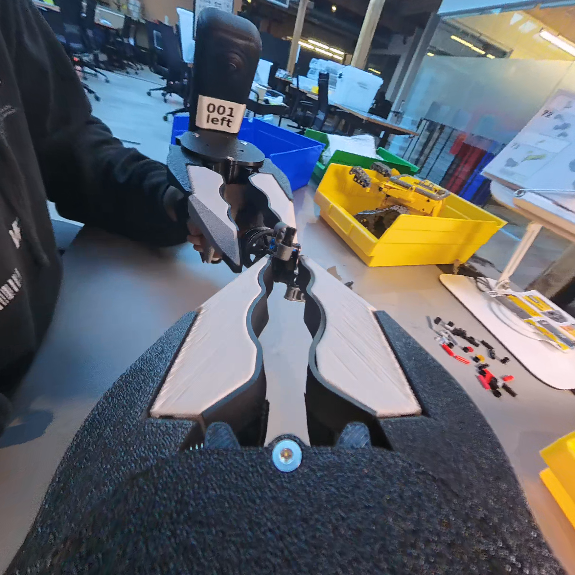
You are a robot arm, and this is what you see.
Q: Find how much deeper pixel x=157, y=200 is than pixel x=184, y=348 in this image.
A: 8.8 inches
Q: Compute the norm of the vector from pixel x=203, y=84 to pixel x=239, y=176.
A: 2.8 inches
Q: Is pixel x=372, y=117 at a shallower depth than pixel x=203, y=84? True or false?
A: False
Q: Estimate the camera's range to pixel x=395, y=380.
A: 2.8 inches
Q: Work out how far pixel x=239, y=176 is from the camera's viewpoint.
A: 9.1 inches
Q: distance from camera to pixel x=535, y=407?
A: 11.4 inches
Q: how far is it pixel x=184, y=348 to pixel x=395, y=380
A: 2.4 inches
